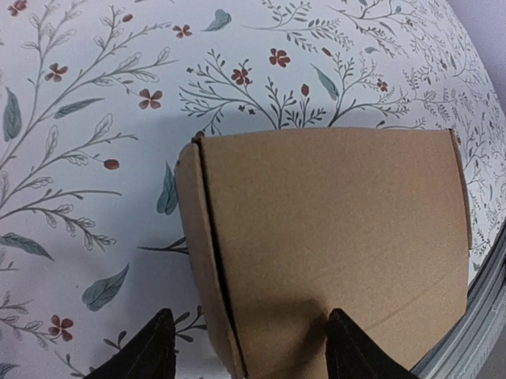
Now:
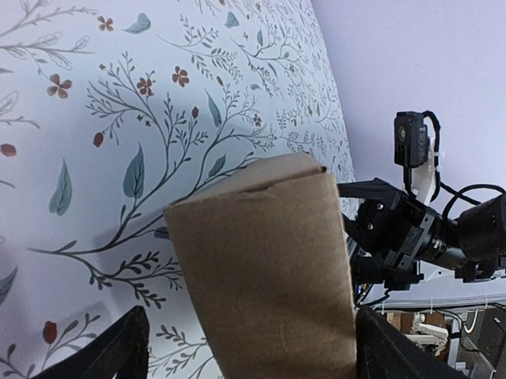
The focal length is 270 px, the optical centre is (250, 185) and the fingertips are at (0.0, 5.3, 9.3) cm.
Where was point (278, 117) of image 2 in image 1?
[407, 77]
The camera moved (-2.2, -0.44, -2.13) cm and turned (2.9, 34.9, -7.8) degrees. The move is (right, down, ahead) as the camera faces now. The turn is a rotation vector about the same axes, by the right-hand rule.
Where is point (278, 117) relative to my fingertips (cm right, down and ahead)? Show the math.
Same point in image 1: (407, 77)
Lens distortion: too large to triangulate
Depth ≈ 31.3 cm
Right of the camera ≈ 3.4 cm
Down from the camera ≈ -8.1 cm
From the fingertips = (right, down, depth) - fingertips = (3.4, -8.1, 31.3) - (0.0, 5.3, 9.3) = (3.4, -13.4, 22.0) cm
Is that point where the fingertips would close? no
